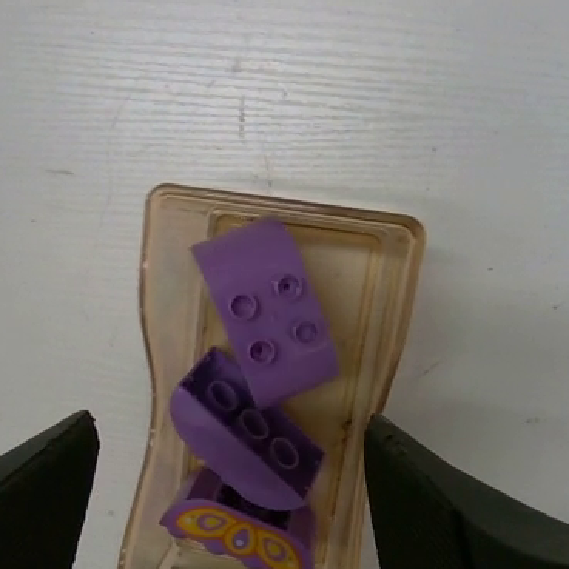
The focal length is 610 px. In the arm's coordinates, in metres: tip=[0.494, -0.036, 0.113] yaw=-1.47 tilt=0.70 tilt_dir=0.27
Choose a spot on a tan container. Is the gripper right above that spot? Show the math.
Tan container: at (400, 290)
Where the gripper would land: (259, 376)
Error right in the image ≈ 0.049 m
Error up in the image ≈ 0.027 m
Image right, in the arm's axes = (cos(yaw), sin(yaw)) = (cos(-1.47), sin(-1.47)) = (0.101, -0.995)
Image up, in the arm's axes = (-sin(yaw), cos(yaw)) = (0.995, 0.101)
Move = error right × image right + error up × image up = 0.049 × (0.101, -0.995) + 0.027 × (0.995, 0.101) = (0.032, -0.046) m
Goal = tip + move = (0.494, -0.036) + (0.032, -0.046) = (0.526, -0.082) m
Length of the move = √(0.032² + (-0.046)²) = 0.056 m
Lined up (within 0.02 m)? 0.056 ≥ 0.02, so no
